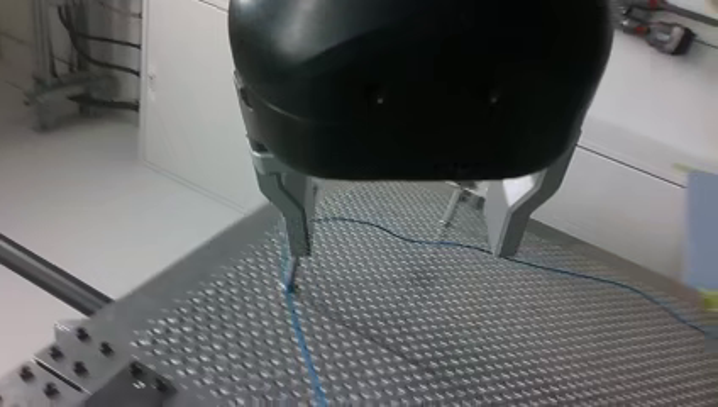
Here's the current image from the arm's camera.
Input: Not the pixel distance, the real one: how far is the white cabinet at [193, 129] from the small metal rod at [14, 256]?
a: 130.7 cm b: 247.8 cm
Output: a
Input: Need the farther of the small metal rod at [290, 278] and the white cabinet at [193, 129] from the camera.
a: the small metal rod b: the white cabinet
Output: b
